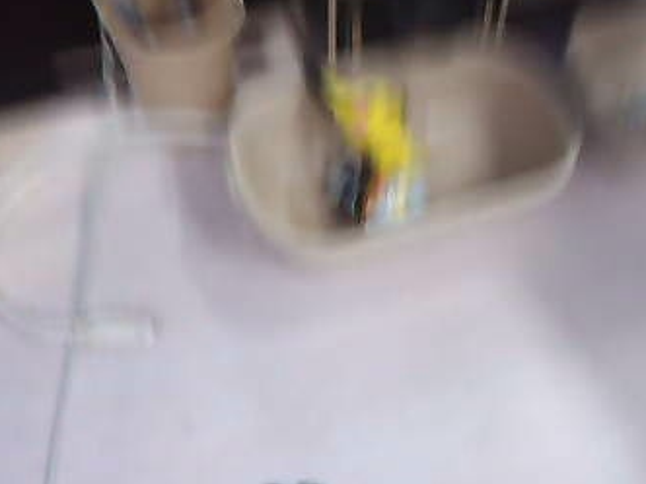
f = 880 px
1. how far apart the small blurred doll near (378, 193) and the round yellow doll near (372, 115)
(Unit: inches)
1.7 inches
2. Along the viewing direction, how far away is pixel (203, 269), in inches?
19.1 inches
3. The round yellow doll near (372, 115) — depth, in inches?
18.3 inches
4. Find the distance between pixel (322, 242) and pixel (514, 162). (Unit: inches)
5.7 inches
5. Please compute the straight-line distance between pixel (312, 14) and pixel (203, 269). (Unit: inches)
6.2 inches
